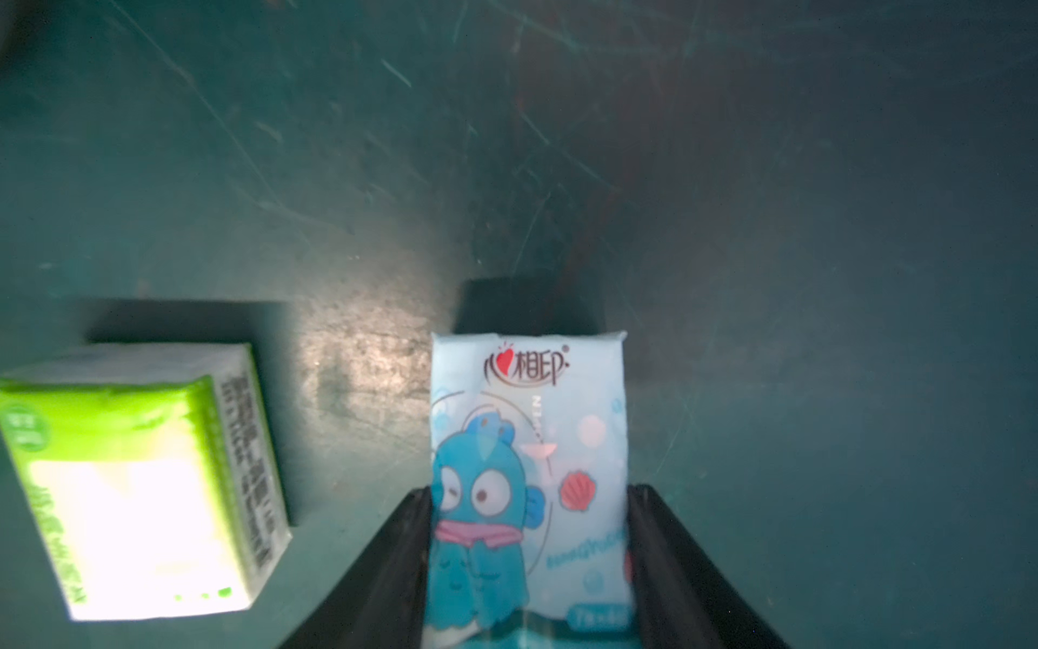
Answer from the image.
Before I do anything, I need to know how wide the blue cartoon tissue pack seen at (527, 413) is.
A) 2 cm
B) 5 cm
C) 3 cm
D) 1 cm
B) 5 cm
